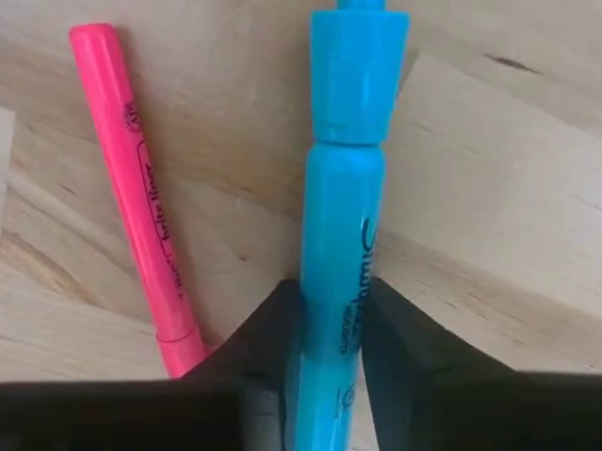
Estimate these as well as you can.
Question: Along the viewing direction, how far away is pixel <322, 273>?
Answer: The camera is 8.9 cm from pixel <322, 273>.

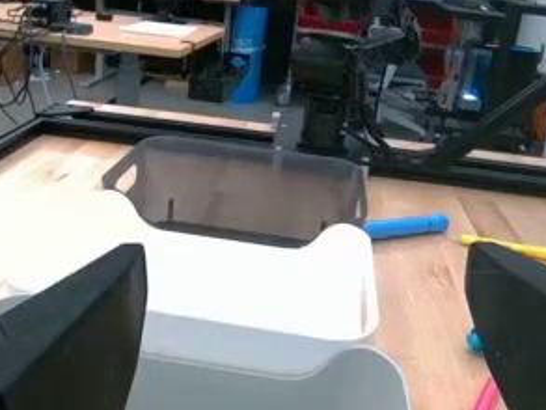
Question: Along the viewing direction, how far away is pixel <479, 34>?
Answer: The camera is 401.1 cm from pixel <479, 34>.

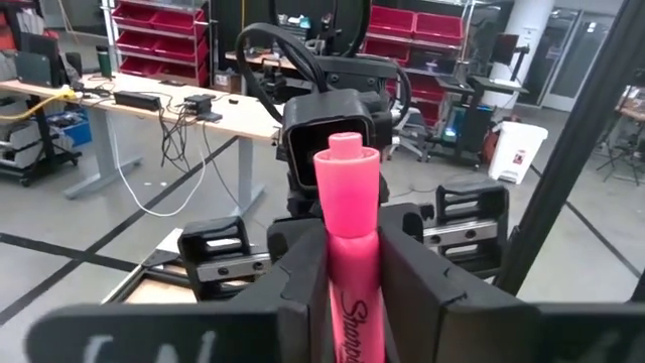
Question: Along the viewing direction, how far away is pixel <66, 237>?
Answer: The camera is 202.4 cm from pixel <66, 237>.

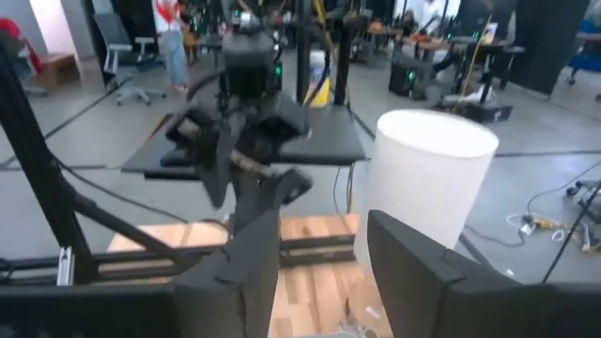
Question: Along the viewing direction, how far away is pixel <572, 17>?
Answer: The camera is 404.7 cm from pixel <572, 17>.

